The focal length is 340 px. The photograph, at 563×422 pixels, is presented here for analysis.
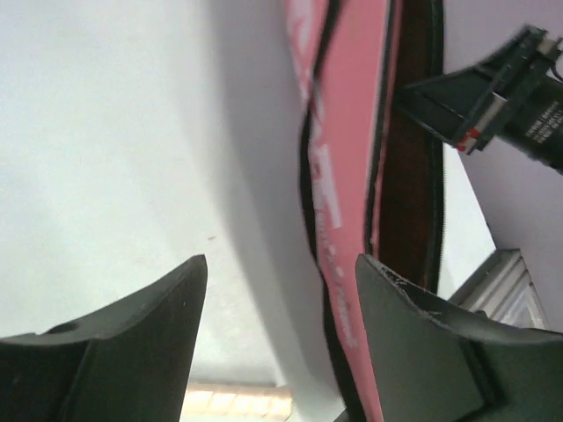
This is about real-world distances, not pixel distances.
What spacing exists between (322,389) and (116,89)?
14.92 inches

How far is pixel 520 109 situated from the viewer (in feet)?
0.835

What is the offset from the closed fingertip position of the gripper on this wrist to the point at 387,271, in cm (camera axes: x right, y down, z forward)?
(3.9, 0.2, -2.8)

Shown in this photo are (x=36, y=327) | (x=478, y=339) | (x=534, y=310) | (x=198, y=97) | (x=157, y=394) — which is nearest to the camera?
(x=478, y=339)

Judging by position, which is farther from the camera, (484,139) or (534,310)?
(534,310)

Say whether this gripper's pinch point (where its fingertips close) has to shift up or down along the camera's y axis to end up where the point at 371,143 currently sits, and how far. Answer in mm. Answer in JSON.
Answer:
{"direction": "up", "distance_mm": 65}

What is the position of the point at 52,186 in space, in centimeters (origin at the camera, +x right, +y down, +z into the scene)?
(-18.9, -2.3, 27.8)

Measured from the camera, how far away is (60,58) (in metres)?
0.298

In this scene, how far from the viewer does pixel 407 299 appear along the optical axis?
0.307ft

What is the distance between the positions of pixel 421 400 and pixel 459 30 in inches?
28.59

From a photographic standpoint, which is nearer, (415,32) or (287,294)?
(415,32)

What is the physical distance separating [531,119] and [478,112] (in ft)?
0.118

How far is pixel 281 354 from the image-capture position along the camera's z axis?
14.31 inches

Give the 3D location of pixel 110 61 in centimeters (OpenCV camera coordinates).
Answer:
(-16.3, -14.4, 32.0)

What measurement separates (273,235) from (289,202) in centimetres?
4.7

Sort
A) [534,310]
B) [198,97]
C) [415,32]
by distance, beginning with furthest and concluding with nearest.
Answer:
[534,310] > [198,97] > [415,32]

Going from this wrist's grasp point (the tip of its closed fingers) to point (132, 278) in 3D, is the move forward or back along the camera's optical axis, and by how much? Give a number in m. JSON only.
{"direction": "forward", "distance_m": 0.149}

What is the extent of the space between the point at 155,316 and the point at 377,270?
7.4 cm

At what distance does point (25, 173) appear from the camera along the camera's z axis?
0.269m

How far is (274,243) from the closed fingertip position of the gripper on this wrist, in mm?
235

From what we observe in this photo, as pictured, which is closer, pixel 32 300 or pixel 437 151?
pixel 32 300

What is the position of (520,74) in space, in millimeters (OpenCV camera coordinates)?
(173, -102, 246)

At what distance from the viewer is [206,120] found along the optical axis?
14.33 inches

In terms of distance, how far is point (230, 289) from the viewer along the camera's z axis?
0.347 m

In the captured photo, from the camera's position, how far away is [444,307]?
0.089m

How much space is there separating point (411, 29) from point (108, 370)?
325 millimetres

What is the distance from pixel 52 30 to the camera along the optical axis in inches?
11.72
